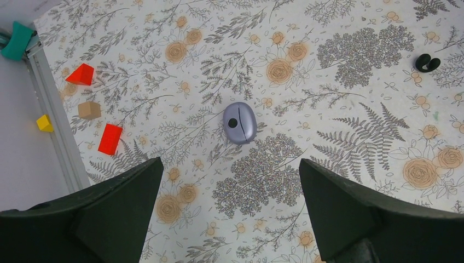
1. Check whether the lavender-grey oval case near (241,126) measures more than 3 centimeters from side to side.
yes
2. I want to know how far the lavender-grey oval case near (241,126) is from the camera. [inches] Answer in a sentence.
The distance from the camera to the lavender-grey oval case near (241,126) is 13.4 inches.
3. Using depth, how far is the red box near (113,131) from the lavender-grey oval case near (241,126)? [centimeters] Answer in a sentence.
A straight line from the red box near (113,131) to the lavender-grey oval case near (241,126) would be 22.7 centimeters long.
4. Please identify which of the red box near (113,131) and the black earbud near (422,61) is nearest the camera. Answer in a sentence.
Checking the red box near (113,131) against the black earbud near (422,61), the one with less depth is the black earbud.
